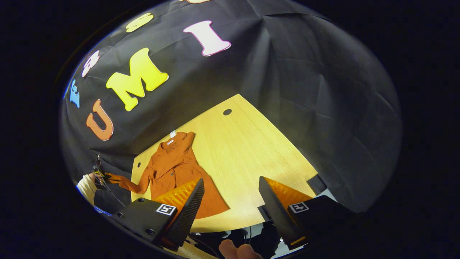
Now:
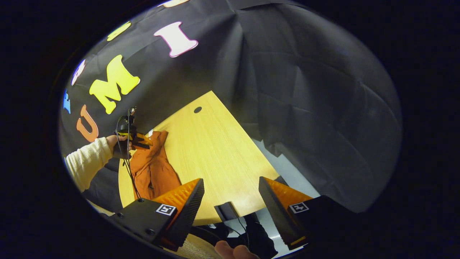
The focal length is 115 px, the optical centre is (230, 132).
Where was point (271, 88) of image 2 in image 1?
[296, 94]
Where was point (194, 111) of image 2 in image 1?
[224, 113]
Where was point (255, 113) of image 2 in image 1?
[277, 118]
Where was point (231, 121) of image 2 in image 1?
[266, 124]
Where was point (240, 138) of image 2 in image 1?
[279, 140]
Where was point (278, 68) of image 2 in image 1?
[303, 75]
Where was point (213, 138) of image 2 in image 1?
[250, 140]
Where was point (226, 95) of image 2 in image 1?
[253, 99]
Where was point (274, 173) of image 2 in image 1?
[312, 171]
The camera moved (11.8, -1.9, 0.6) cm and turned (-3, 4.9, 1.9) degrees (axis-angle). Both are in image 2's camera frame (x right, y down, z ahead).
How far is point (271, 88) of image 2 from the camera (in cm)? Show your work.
Same point in image 1: (296, 94)
Lens distortion: too large to triangulate
Depth by eye ~ 69.8 cm
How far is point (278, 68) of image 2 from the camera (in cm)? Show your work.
Same point in image 1: (303, 75)
Lens distortion: too large to triangulate
Depth by eye ~ 54.0 cm
